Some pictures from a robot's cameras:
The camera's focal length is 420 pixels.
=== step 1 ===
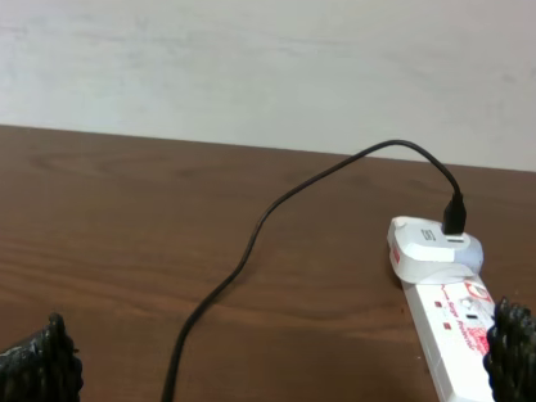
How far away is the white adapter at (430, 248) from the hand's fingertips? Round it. That's about 26 centimeters.
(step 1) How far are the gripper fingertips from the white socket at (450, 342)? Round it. That's about 23 centimeters.
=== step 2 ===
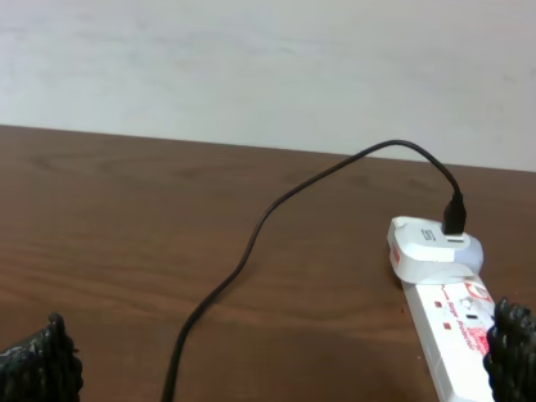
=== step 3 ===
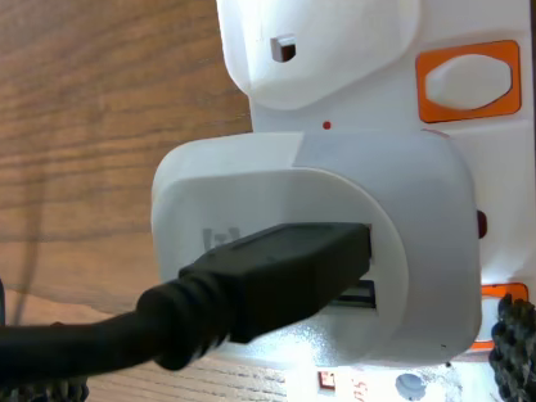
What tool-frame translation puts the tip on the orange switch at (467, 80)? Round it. 4 centimeters to the right, 6 centimeters up and 2 centimeters forward from the fingertips.
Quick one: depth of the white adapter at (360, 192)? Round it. That's 7 centimeters.
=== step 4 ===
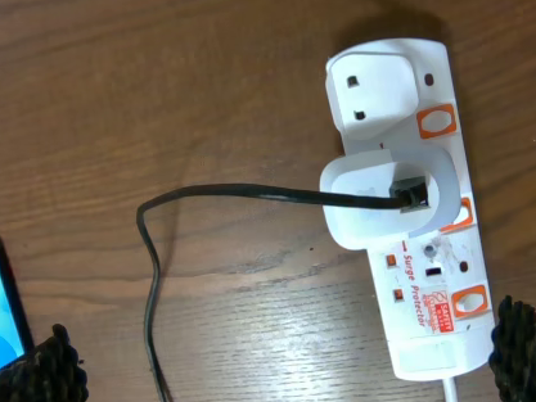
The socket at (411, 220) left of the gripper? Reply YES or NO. NO
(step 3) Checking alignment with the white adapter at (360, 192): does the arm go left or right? The white adapter at (360, 192)? right.
